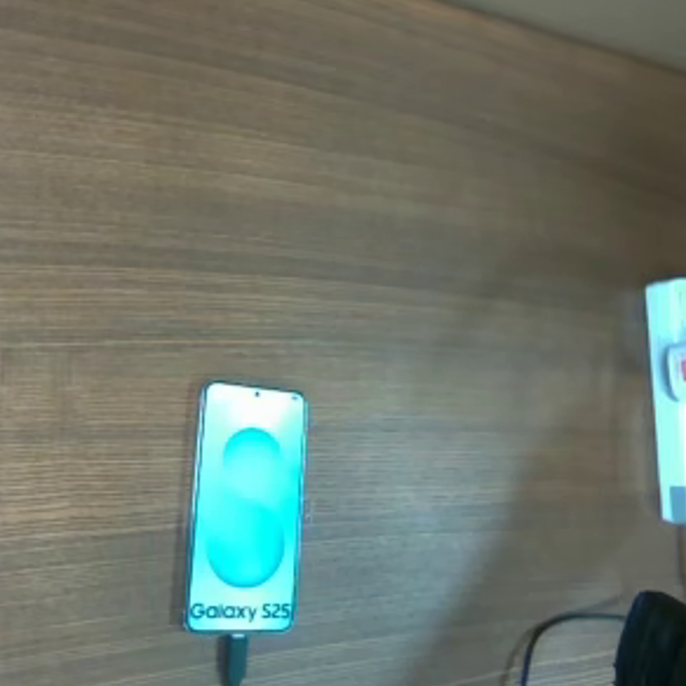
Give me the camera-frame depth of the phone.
46.3 cm.

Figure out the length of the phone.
14.4 cm.

